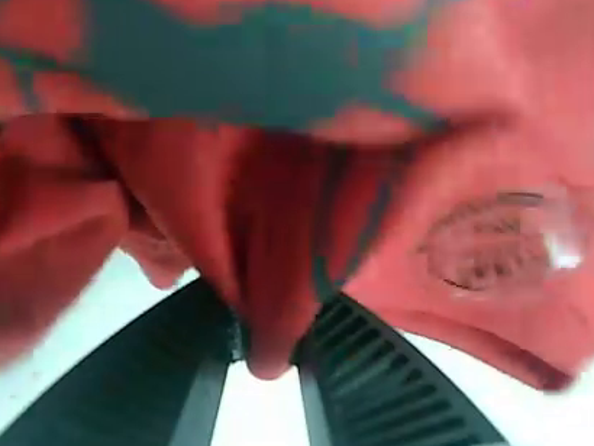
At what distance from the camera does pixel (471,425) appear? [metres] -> Depth: 0.089 metres.
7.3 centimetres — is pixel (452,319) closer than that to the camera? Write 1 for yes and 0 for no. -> 0
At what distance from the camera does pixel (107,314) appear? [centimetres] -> The depth is 17.0 centimetres.
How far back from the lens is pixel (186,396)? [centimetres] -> It's roughly 9.7 centimetres from the lens.
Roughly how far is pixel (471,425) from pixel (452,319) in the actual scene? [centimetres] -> The distance is about 8.4 centimetres.
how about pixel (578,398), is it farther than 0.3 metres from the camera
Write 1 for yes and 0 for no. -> 0
